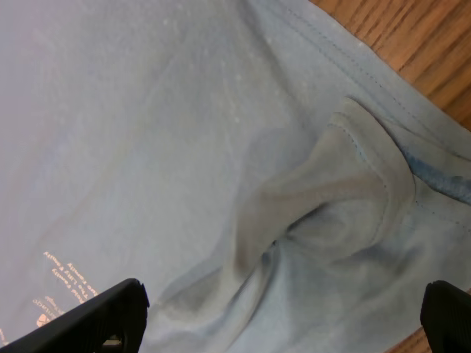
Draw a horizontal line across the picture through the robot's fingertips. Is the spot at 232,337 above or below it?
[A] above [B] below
B
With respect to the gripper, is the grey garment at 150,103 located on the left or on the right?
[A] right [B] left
B
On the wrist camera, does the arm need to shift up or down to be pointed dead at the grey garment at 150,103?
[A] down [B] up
B
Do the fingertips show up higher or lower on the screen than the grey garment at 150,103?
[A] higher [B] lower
B
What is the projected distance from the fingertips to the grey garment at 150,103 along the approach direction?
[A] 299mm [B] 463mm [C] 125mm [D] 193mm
C
